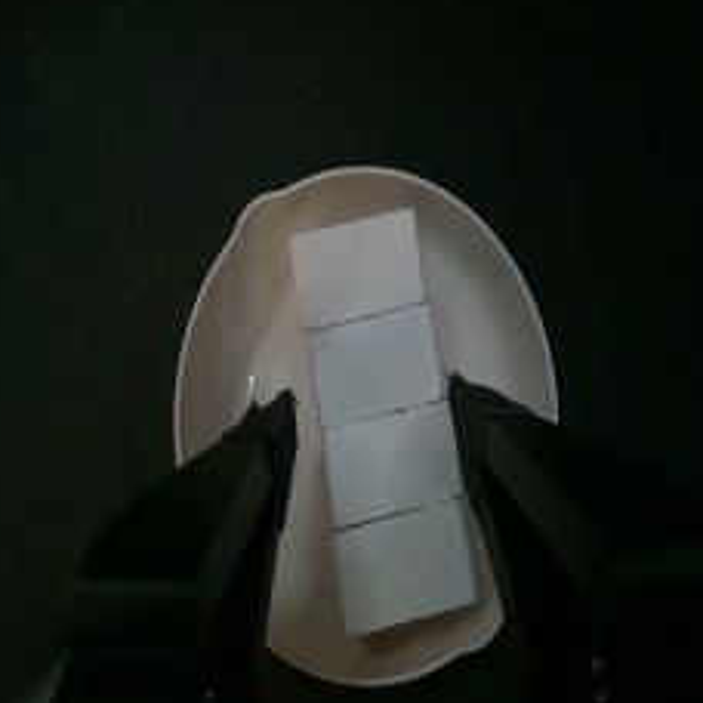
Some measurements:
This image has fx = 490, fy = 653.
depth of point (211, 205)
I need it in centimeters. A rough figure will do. 19 centimetres
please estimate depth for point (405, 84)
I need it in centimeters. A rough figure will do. 20 centimetres
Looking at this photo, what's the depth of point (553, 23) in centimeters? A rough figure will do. 20 centimetres
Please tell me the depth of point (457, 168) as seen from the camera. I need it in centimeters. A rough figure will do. 19 centimetres
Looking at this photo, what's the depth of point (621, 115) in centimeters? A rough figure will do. 20 centimetres
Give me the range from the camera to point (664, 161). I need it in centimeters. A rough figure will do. 19 centimetres
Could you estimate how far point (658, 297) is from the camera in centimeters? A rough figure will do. 19 centimetres
